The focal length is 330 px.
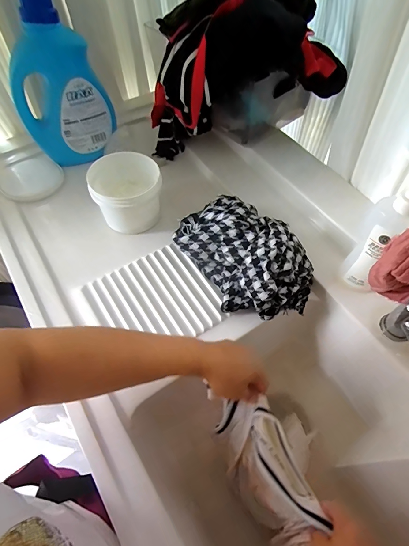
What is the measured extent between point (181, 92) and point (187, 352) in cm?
44.9

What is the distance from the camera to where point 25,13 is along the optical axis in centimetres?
61.7

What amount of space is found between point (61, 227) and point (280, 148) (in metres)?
0.510

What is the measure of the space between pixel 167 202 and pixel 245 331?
0.984ft

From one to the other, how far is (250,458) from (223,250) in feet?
1.073

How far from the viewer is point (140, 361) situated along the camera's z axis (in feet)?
1.190

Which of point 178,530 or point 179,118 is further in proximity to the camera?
point 179,118

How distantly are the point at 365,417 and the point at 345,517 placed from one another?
23.2 cm

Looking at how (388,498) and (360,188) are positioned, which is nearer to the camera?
(388,498)

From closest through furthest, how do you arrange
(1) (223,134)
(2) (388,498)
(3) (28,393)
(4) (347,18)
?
(3) (28,393)
(2) (388,498)
(4) (347,18)
(1) (223,134)

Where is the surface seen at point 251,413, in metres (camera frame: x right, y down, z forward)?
(0.065, 0.193, 0.439)

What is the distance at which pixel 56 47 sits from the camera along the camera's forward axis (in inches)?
23.88

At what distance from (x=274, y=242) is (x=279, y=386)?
0.325 m

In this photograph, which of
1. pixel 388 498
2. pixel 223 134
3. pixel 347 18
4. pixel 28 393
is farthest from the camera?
pixel 223 134

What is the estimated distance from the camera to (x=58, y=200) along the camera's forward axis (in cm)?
71.5

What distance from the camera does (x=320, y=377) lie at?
61.6cm

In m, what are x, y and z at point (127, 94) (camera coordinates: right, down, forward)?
(-0.195, -0.454, 0.860)

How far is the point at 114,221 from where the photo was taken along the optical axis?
598 mm

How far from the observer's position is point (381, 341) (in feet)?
1.606

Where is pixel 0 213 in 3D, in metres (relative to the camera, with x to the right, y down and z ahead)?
(-0.435, -0.125, 0.729)

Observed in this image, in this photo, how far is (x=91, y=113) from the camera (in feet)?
2.231

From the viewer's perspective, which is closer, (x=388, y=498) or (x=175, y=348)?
(x=175, y=348)

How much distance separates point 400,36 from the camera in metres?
0.423
